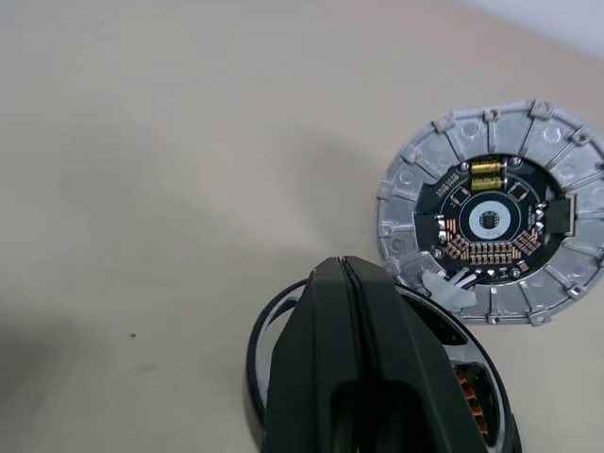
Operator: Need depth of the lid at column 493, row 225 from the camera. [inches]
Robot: 6.1 in.
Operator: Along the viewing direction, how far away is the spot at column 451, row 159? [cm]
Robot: 14.6 cm.
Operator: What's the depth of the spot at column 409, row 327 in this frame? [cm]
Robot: 6.5 cm.
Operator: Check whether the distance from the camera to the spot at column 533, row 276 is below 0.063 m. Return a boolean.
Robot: False
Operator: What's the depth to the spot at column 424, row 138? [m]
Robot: 0.146 m.
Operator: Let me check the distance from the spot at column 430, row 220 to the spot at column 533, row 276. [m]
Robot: 0.048 m.
